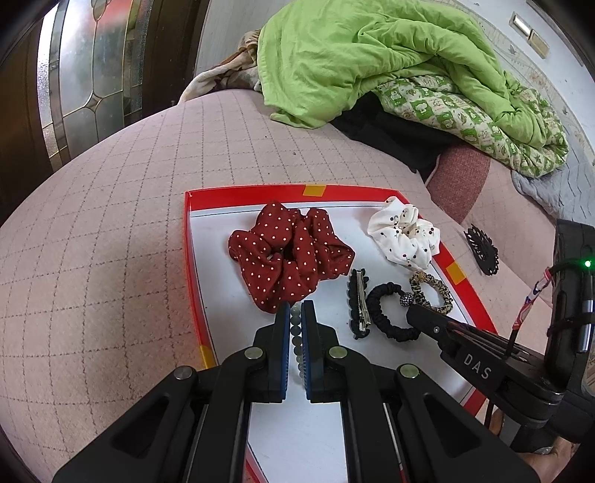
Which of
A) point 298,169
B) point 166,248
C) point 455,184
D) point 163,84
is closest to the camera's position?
point 166,248

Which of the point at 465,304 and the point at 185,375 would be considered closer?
the point at 185,375

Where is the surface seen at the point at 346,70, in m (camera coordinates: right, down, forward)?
(0.089, -0.313, 0.305)

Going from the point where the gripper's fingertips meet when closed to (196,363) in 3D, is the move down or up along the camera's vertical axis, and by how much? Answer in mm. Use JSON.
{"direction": "down", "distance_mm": 37}

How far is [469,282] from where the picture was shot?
206 millimetres

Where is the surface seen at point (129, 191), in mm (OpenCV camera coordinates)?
(-172, -59, 186)

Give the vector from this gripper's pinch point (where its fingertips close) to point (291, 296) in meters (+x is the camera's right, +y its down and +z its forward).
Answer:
(-0.002, -0.005, 0.010)

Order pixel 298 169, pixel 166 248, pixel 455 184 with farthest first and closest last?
pixel 455 184 → pixel 298 169 → pixel 166 248

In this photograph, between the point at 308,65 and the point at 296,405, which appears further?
the point at 308,65

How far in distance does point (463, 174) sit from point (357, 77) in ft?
0.990

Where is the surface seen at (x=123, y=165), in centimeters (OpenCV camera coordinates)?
(-21.0, -10.1, 20.7)

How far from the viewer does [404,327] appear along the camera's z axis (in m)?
0.175

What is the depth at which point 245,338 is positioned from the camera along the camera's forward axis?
13.8 cm

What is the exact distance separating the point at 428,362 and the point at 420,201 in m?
0.296

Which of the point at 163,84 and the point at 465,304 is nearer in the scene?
the point at 465,304

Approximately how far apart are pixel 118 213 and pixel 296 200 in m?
0.179

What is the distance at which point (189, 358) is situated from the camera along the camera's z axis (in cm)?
12.1

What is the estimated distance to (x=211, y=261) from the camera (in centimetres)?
16.5

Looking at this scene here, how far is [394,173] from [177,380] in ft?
1.385

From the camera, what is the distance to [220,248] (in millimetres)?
175

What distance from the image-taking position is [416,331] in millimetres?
167

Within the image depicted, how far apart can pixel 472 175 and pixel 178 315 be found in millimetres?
559

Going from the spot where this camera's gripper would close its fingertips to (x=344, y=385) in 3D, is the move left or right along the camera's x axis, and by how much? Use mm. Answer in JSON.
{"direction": "right", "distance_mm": 17}

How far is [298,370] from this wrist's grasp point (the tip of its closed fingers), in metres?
0.043

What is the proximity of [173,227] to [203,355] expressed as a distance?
123mm

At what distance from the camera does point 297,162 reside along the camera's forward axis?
11.87 inches

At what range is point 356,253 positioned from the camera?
0.711ft
